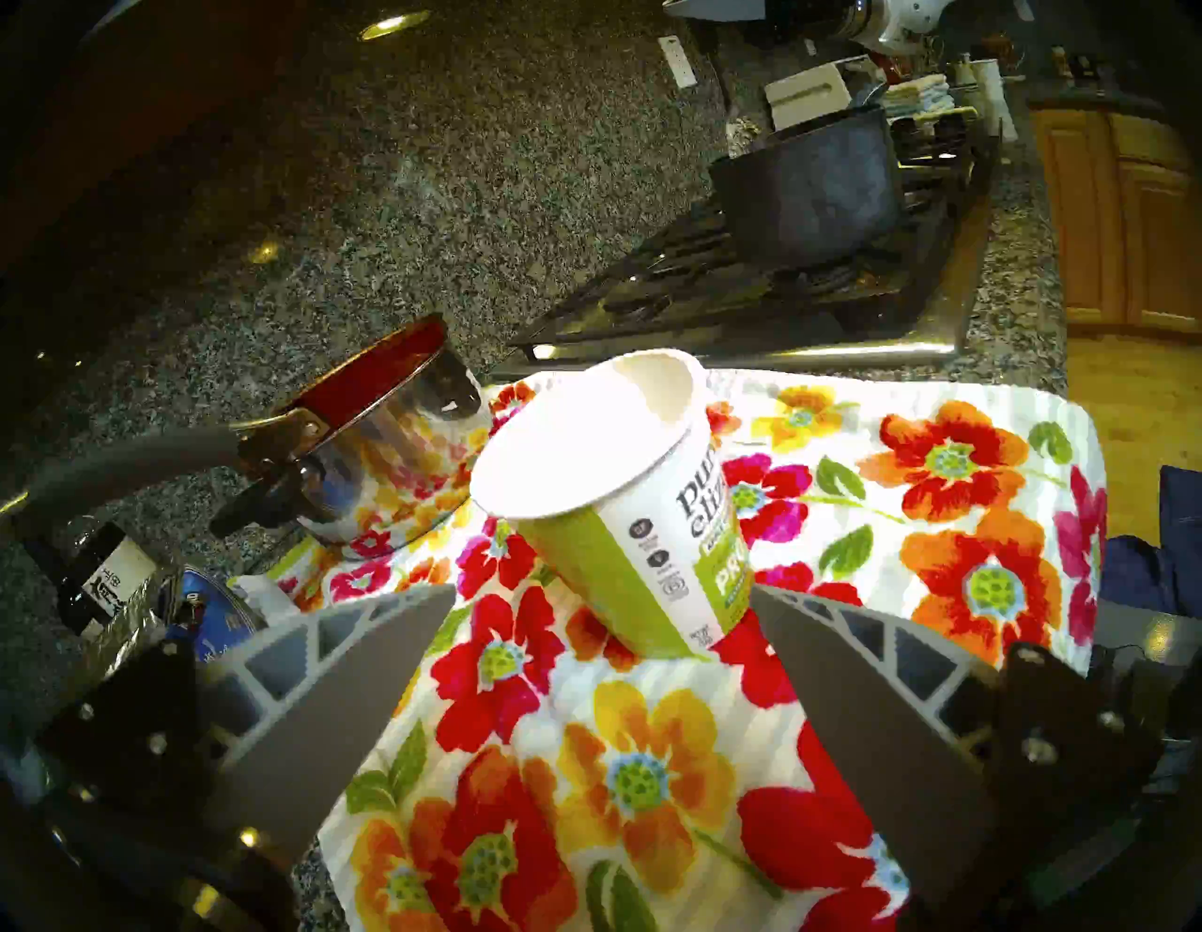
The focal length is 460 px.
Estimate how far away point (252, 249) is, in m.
0.443
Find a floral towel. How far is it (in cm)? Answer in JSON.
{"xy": [552, 778], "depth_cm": 15.1}
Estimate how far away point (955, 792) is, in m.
0.049
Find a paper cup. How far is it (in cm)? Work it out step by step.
Pixel: (644, 555)
Opposite edges: (565, 581), (710, 431)
Size in the image = √((710 − 565)² + (581 − 431)²) = 209 px
Physical size ≈ 6.5 cm
Distance = focal length × physical size / size in the image = 460 × 6.5 / 209 = 14.3 cm
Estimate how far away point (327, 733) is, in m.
0.067
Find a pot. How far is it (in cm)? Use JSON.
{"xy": [815, 192], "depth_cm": 29.6}
